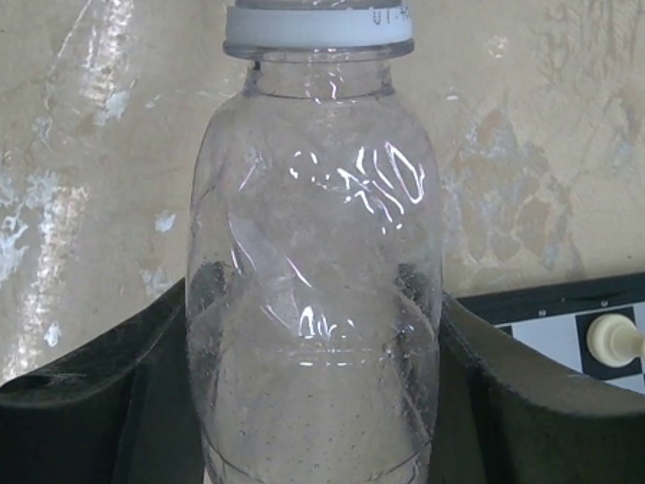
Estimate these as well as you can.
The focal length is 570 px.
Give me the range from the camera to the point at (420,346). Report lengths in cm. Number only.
9.4
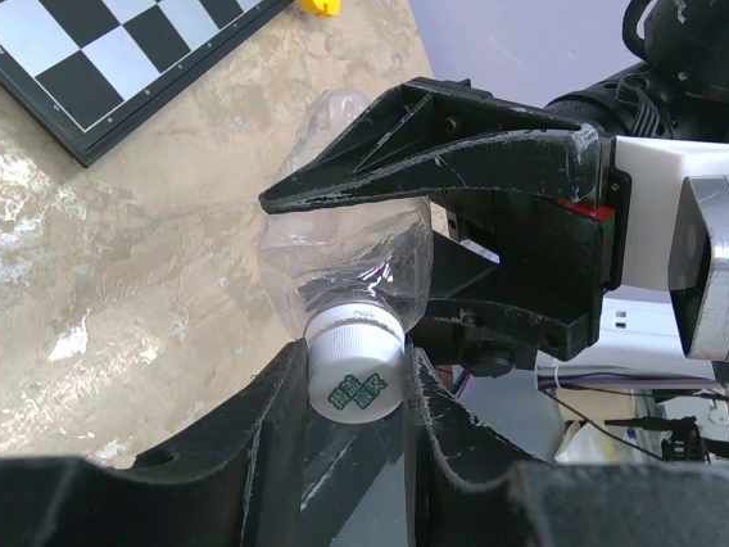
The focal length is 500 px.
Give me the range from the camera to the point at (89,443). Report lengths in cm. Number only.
29.5
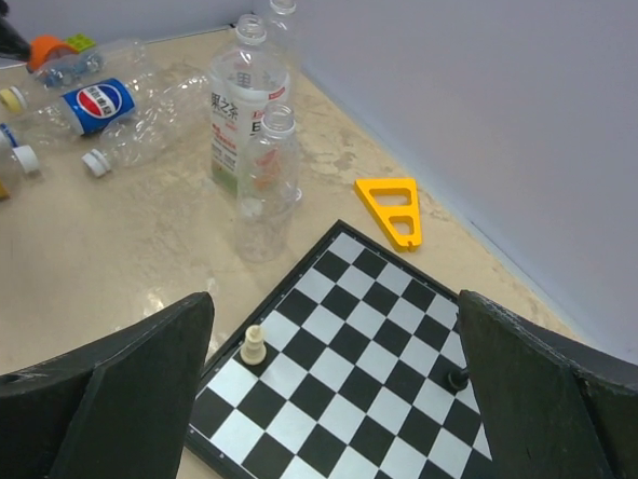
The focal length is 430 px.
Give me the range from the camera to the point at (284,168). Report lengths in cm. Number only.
41.7
